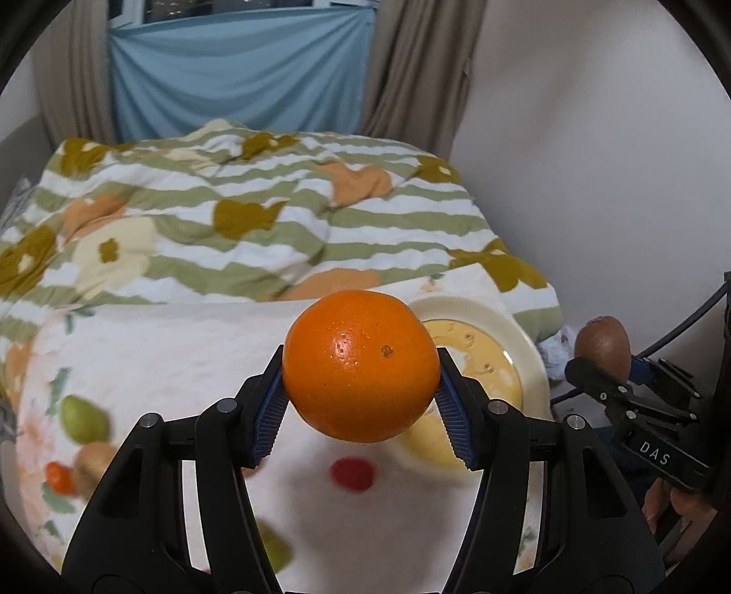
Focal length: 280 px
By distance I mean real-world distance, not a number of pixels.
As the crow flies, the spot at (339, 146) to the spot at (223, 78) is 28 inches.
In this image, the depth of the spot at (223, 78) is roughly 37 inches.
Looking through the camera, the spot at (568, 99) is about 21 inches away.
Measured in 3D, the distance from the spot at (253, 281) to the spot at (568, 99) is 38 inches.
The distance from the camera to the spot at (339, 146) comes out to 39 inches.
